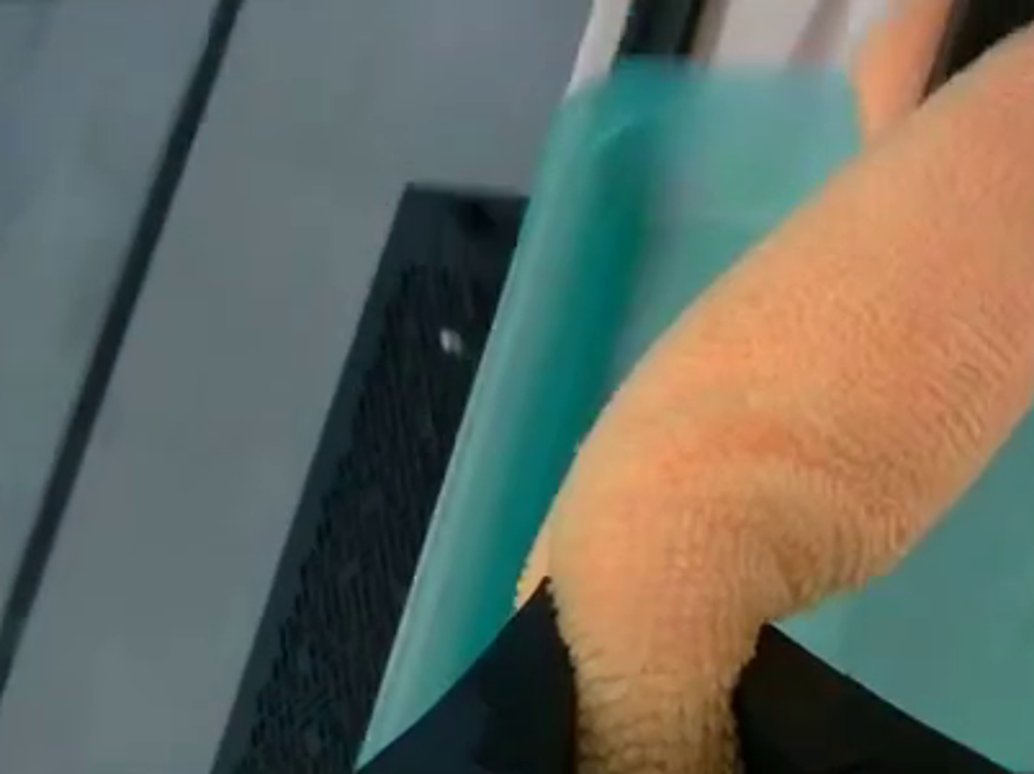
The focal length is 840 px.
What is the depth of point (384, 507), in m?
0.56
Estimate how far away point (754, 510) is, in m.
0.08
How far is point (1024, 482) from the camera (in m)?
0.22
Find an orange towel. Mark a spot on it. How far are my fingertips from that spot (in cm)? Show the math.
Where the fingertips would meet: pixel (622, 616), depth ≈ 11.0 cm
Orange towel: pixel (808, 420), depth ≈ 8.8 cm
Ahead = object depth − fingertip depth = 8.8 − 11.0 = -2.2 cm
Right of the fingertips ≈ 1.8 cm
Down from the fingertips ≈ -2.4 cm
Total distance = √(ahead² + right² + down²) = √((-2.2)² + 1.8² + (-2.4)²) = 3.7 cm
